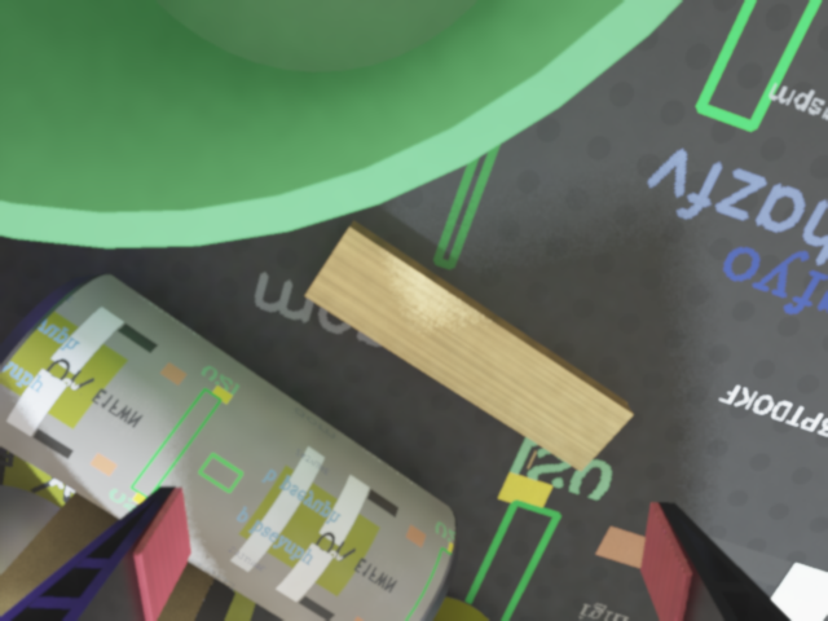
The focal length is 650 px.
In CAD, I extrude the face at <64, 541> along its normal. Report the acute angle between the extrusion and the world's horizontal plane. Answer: approx. 0 degrees
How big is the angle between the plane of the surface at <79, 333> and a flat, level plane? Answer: approx. 53 degrees
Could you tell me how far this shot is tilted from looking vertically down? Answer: approx. 20 degrees
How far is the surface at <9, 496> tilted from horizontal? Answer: approx. 88 degrees
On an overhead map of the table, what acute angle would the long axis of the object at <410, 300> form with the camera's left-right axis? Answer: approx. 34 degrees
